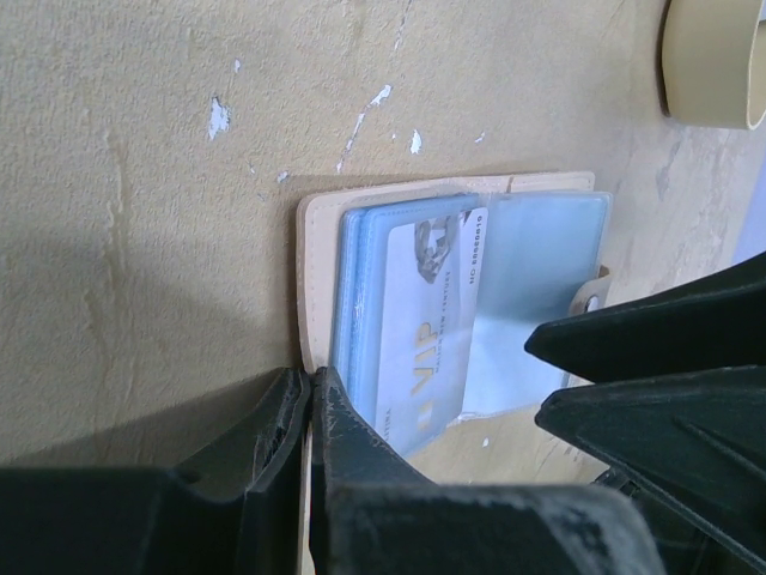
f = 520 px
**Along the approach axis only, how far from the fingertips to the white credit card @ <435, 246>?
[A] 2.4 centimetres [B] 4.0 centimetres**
B

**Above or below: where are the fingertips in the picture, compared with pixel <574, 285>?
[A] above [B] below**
B

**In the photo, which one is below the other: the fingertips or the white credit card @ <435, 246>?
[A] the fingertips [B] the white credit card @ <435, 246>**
A

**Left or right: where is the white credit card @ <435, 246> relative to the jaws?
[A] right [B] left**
A

